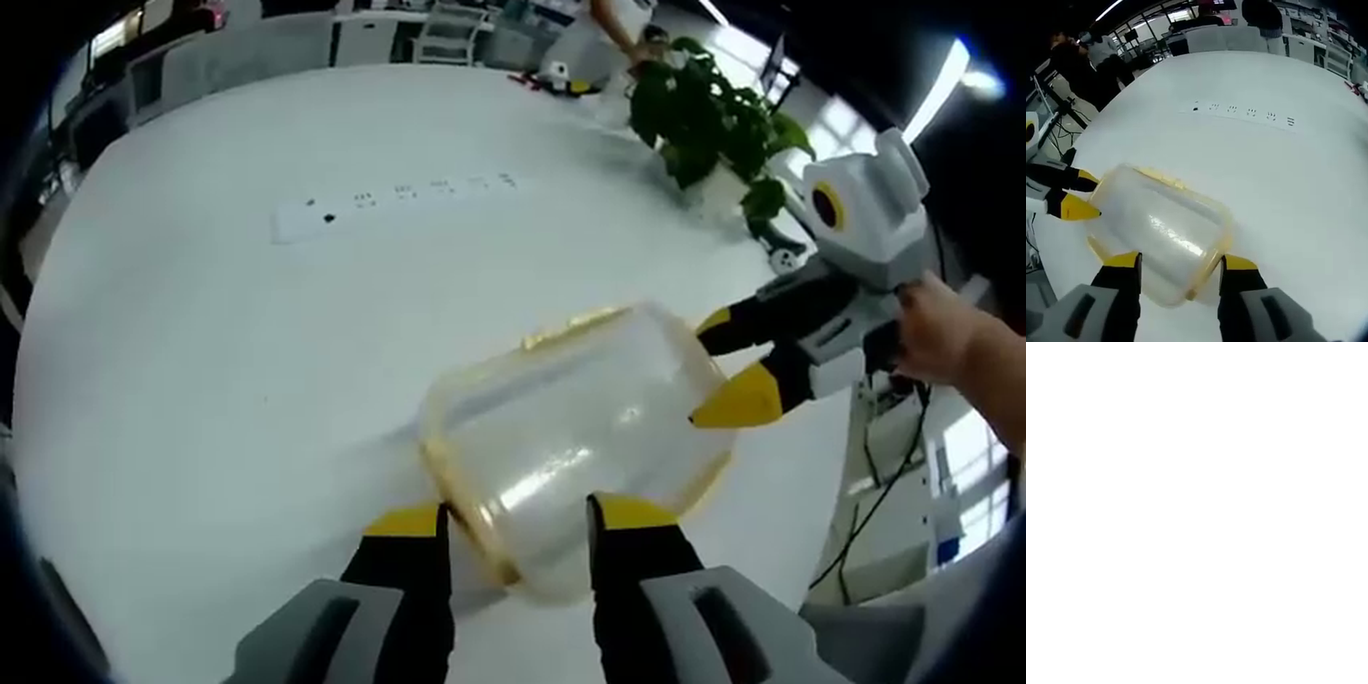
(1) For this image, determine the depth of the white desk at (1291, 185). Use a full sentence.
Solution: The estimated depth of the white desk at (1291, 185) from the camera is 7.4 inches.
(2) From this vantage point, how far off is the power strip at (1243, 111)? Use a full sentence.
Solution: The camera is separated from the power strip at (1243, 111) by 11.6 inches.
(3) Seen from the camera, which is farther off, the surface at (1173, 72) or the surface at (1064, 248)? Use a full sentence.
Solution: Of the surface at (1173, 72) and the surface at (1064, 248), the one sitting further away is the surface at (1173, 72).
(4) Who is nearer to the camera, the surface at (1212, 84) or the surface at (1286, 162)? Use a full sentence.
Solution: In the comparison between the surface at (1212, 84) and the surface at (1286, 162), the closer to the camera is the surface at (1286, 162).
